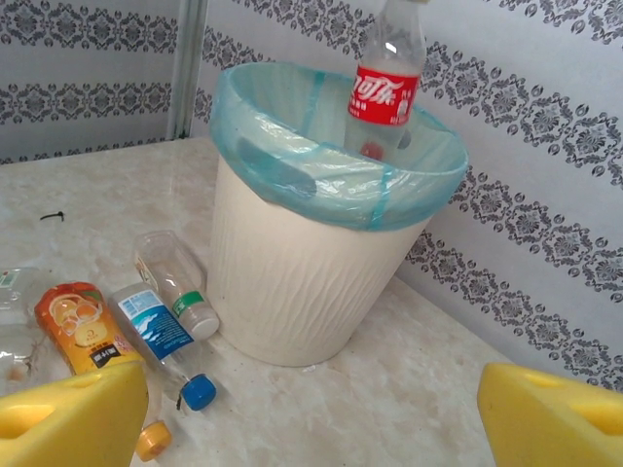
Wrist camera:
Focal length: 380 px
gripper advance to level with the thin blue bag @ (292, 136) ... 24 centimeters.
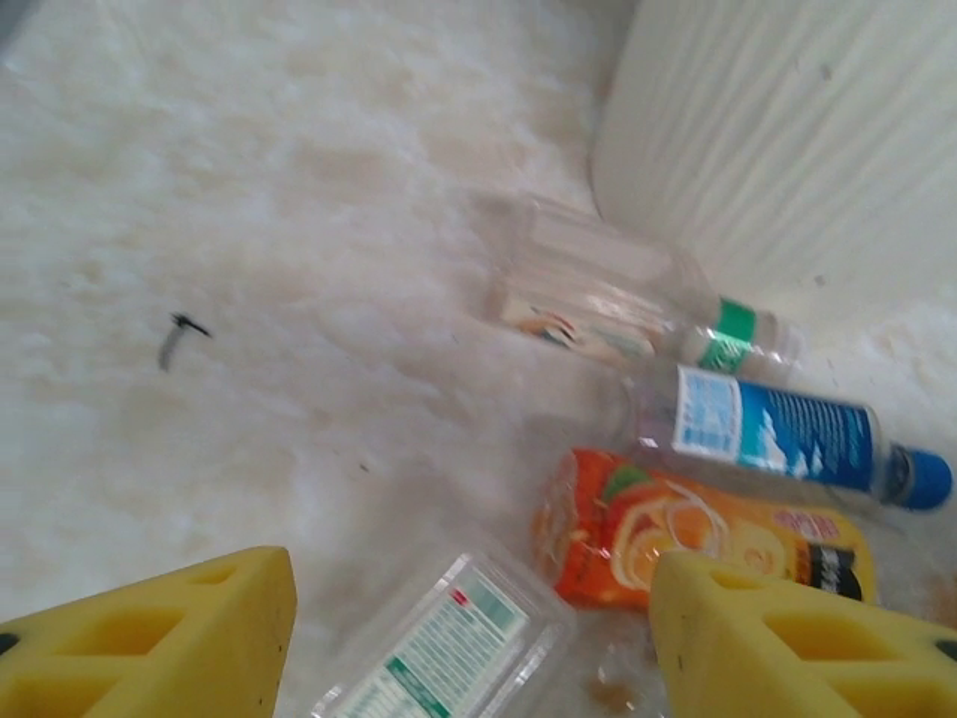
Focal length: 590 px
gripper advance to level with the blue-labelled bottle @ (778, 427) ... 15 centimeters.
